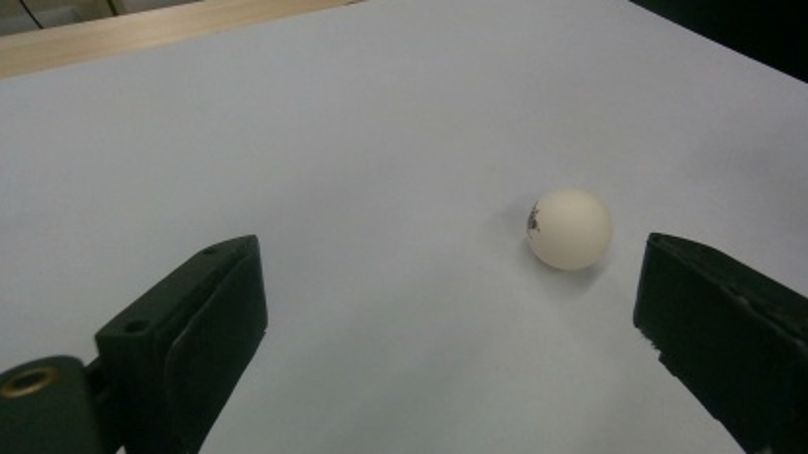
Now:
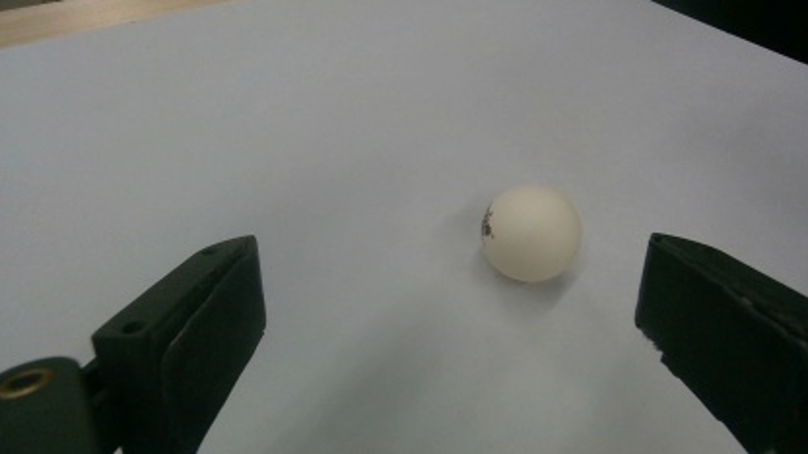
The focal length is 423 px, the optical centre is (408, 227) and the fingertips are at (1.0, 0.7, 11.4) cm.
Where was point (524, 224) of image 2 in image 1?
[565, 220]
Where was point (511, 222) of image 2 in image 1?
[554, 218]
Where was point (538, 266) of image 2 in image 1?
[575, 257]
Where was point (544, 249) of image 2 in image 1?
[580, 242]
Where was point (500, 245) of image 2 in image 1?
[544, 237]
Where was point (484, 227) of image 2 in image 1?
[531, 222]
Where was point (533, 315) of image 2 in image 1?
[567, 299]
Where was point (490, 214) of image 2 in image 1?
[536, 211]
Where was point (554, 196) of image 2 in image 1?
[589, 199]
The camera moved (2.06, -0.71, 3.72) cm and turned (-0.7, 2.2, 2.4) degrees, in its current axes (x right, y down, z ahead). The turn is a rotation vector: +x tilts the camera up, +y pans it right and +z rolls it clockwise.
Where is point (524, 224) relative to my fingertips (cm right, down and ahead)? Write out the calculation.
Same point in image 1: (565, 220)
Lens distortion: small
Without the rotation = (565, 220) rotated by (0.7, -2.2, -2.4) degrees = (546, 209)
Parallax in x = 546 - 524 = 22 px
Pixels from centre = 546 - 408 = 138 px
Depth = (focal length * move right - pixels from centre * move ahead) / parallax = (423 * 2.06 - 138 * 3.72) / 22 = (871.38 - 513.36) / 22 = 358.02 / 22 = 16.3 cm
Right of the camera = (x - centre x) * depth / focal length = (524 - 408) * 16.3 / 423 = 4.5 cm
Down from the camera = (y - centre y) * depth / focal length = (224 - 227) * 16.3 / 423 = -0.1 cm
From the fingertips = (right, down, depth) - fingertips = (4.5, -0.1, 16.3) - (1.0, 0.7, 11.4) = (3.5, -0.8, 4.9) cm
Between the fingers? no
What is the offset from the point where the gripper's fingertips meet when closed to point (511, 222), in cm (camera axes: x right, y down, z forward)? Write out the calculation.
Same point in image 1: (554, 218)
Lens distortion: small
Without the rotation = (554, 218) rotated by (0.7, -2.2, -2.4) degrees = (536, 207)
Parallax in x = 536 - 511 = 25 px
Pixels from centre = 536 - 408 = 128 px
Depth = (focal length * move right - pixels from centre * move ahead) / parallax = (423 * 2.06 - 128 * 3.72) / 25 = (871.38 - 476.16) / 25 = 395.22 / 25 = 15.8 cm
Right of the camera = (x - centre x) * depth / focal length = (511 - 408) * 15.8 / 423 = 3.8 cm
Down from the camera = (y - centre y) * depth / focal length = (222 - 227) * 15.8 / 423 = -0.2 cm
From the fingertips = (right, down, depth) - fingertips = (3.8, -0.2, 15.8) - (1.0, 0.7, 11.4) = (2.8, -0.9, 4.4) cm
Between the fingers? no
